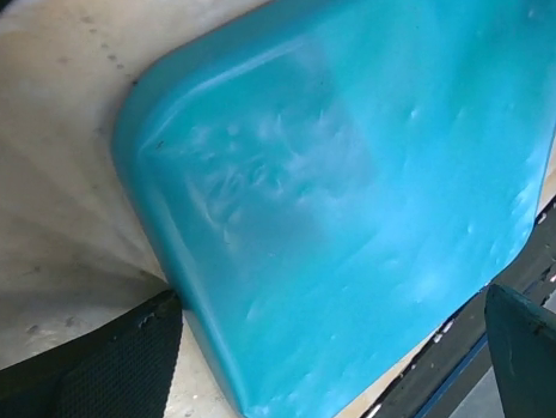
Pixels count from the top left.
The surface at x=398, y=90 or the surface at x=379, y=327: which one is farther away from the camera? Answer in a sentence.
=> Of the two, the surface at x=398, y=90 and the surface at x=379, y=327, the farther is the surface at x=379, y=327.
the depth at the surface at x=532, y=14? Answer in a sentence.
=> The surface at x=532, y=14 sits 0.173 m from the camera.
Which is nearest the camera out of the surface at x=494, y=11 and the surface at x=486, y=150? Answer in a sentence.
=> In this photo, of the surface at x=494, y=11 and the surface at x=486, y=150, the one closer to the camera is the surface at x=494, y=11.
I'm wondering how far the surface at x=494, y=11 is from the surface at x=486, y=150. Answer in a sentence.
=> The 3D distance between the surface at x=486, y=150 and the surface at x=494, y=11 comes to 0.056 m.
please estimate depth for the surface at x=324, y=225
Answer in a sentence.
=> The z-distance from the camera to the surface at x=324, y=225 is 0.159 m.
